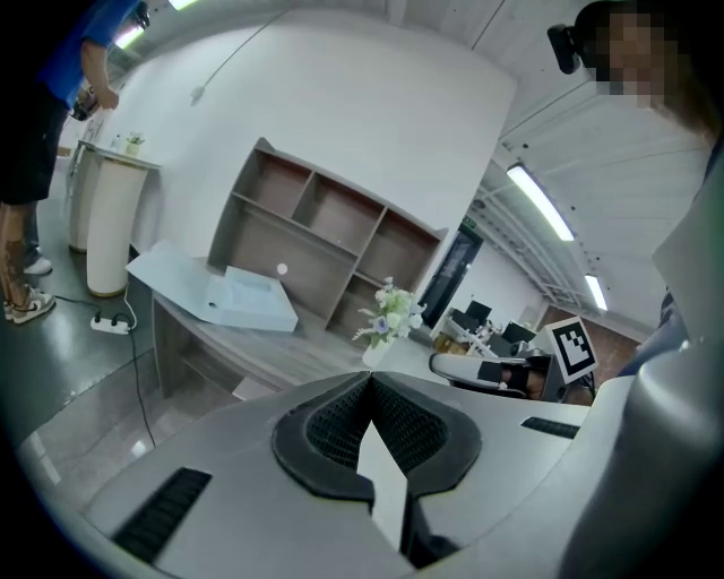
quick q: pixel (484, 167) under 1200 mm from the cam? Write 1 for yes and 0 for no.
1
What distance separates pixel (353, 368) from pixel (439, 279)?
My estimate is 364.8 cm.
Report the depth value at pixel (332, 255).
About 74.7 cm from the camera.
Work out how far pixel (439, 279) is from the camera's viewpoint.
Maybe 372.3 cm.
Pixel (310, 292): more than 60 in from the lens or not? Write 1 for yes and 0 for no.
0
